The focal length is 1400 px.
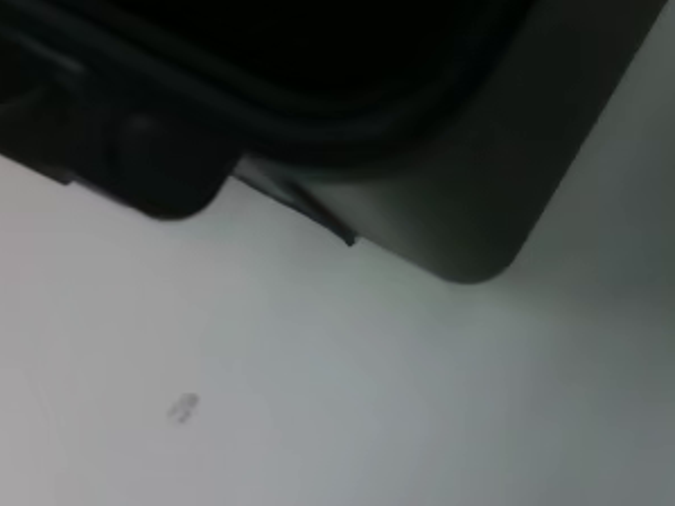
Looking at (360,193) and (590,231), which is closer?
(360,193)

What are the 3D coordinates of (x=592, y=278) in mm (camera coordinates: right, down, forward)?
(42, 4, 230)

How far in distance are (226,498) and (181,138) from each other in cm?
10.5

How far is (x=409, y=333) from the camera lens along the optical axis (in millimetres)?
235

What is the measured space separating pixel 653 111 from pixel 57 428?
11.6cm

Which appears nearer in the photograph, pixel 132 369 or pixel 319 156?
pixel 319 156

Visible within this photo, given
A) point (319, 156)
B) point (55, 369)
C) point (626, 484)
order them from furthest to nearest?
point (55, 369) → point (626, 484) → point (319, 156)

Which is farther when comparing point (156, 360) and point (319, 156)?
point (156, 360)

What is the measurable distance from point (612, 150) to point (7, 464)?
0.117 metres

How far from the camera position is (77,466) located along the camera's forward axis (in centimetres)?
24.5

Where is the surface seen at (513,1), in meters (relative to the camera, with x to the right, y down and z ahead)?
(0.018, -0.026, 0.142)

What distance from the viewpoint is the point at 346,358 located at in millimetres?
237

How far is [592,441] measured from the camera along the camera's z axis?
22.5 cm

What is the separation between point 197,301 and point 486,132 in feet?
0.321

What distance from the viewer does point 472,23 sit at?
141mm

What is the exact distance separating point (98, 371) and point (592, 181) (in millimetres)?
91

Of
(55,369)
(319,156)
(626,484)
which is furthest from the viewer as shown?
(55,369)

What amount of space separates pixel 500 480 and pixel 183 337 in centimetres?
6.0

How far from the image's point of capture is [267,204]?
24.6cm

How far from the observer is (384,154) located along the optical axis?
140 millimetres

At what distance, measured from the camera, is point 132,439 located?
0.243 m

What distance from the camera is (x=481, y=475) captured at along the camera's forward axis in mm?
228

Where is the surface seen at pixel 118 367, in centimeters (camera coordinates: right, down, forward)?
(-3.8, 2.0, 24.7)
